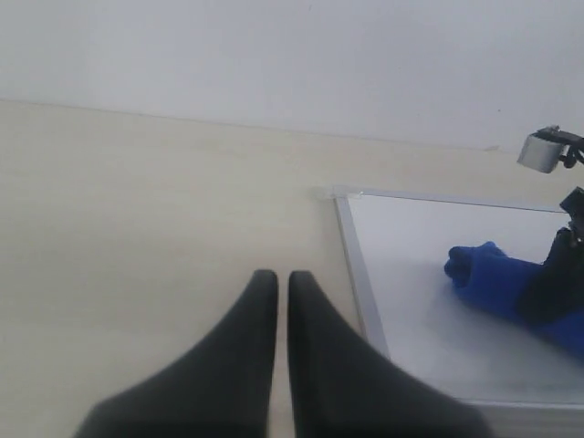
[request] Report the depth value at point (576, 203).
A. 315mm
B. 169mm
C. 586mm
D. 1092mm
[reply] A
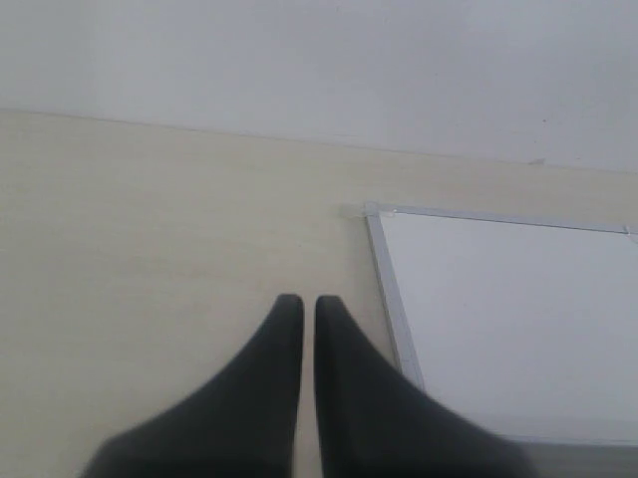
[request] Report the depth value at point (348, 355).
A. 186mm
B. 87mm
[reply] B
